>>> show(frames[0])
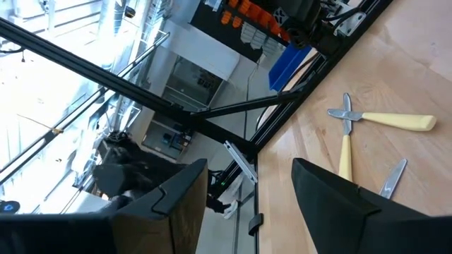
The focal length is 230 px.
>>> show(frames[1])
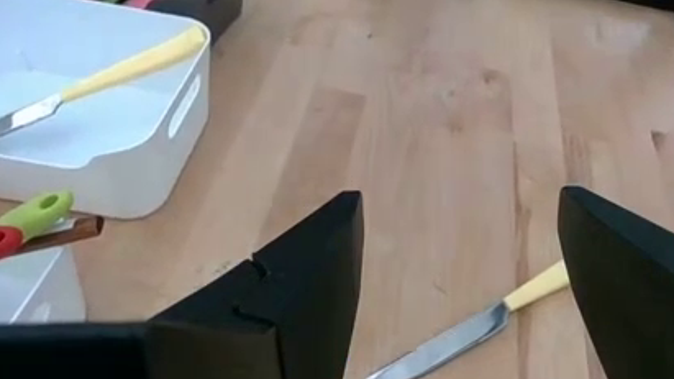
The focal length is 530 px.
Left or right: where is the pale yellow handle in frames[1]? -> left
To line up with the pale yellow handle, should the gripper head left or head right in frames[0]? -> right
